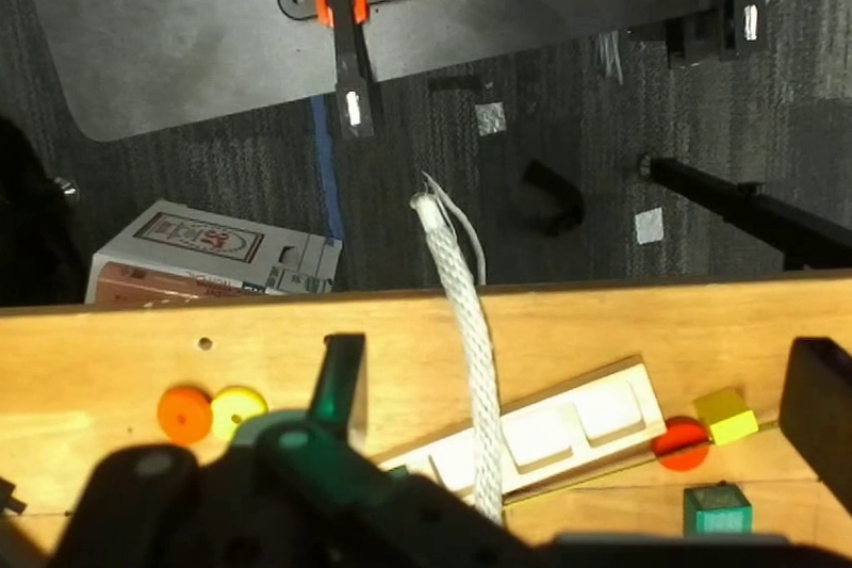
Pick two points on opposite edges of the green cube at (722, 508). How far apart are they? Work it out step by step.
True span ≈ 4.2 cm
Edges: (684, 510), (751, 507)
Span in the image = √((751 − 684)² + (510 − 507)²) = 67 px
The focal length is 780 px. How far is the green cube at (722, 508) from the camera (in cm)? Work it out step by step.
Distance from the camera = focal length × true span ÷ span in the image = 780 × 4.2 ÷ 67 = 48.9 cm
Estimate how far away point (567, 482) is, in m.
0.524
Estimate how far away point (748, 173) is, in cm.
138.7
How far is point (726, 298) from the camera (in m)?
0.493
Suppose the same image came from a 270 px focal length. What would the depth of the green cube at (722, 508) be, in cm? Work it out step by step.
Distance from the camera = focal length × true span ÷ span in the image = 270 × 4.2 ÷ 67 = 16.9 cm
